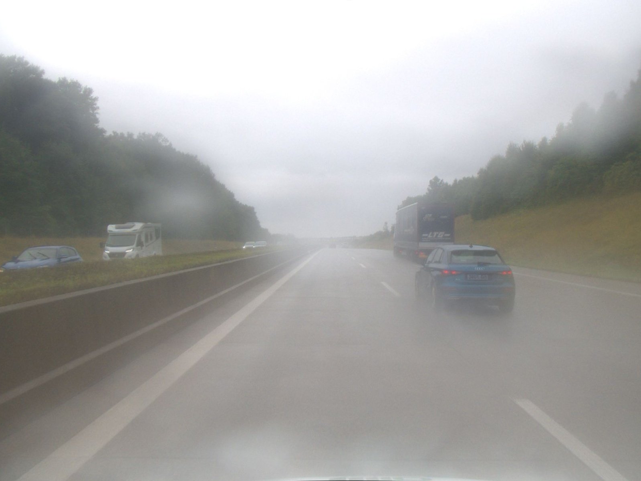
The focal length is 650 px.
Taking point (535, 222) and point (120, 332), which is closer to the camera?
point (120, 332)

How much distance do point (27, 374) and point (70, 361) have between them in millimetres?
923

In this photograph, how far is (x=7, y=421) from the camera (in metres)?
4.98

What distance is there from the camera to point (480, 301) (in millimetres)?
11959

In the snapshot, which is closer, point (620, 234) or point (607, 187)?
point (620, 234)

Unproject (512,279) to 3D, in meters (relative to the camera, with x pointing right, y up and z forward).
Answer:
(3.59, -0.69, 11.96)

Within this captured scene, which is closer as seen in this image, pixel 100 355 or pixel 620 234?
pixel 100 355

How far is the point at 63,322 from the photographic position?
636cm

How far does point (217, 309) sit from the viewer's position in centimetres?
1387

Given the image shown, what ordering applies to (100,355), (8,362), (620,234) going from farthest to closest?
(620,234) > (100,355) > (8,362)

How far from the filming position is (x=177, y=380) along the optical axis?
700 cm

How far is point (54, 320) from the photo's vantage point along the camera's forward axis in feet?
20.1

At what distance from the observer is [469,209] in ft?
141

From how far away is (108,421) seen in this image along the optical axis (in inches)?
216

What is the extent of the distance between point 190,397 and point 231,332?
4488 mm

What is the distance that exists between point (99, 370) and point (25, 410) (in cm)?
153

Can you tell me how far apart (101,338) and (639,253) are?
110 ft

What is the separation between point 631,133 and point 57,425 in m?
64.1

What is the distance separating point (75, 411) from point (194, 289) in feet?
19.4

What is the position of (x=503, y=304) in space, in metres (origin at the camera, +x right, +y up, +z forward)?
(3.40, -1.14, 11.90)

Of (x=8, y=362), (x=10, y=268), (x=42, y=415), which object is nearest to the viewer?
(x=8, y=362)

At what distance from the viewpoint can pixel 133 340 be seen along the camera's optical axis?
8005mm

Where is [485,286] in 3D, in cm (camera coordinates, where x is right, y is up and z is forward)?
(307, -81, 1195)
